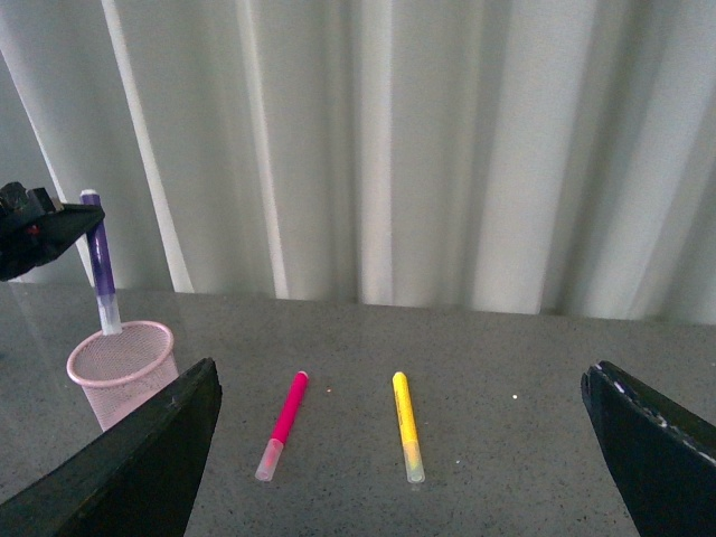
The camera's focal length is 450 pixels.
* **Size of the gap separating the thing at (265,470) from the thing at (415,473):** 10 centimetres
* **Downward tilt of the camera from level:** 27°
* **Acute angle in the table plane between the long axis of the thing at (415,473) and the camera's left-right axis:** 88°
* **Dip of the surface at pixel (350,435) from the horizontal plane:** 0°
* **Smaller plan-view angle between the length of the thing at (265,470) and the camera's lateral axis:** 80°
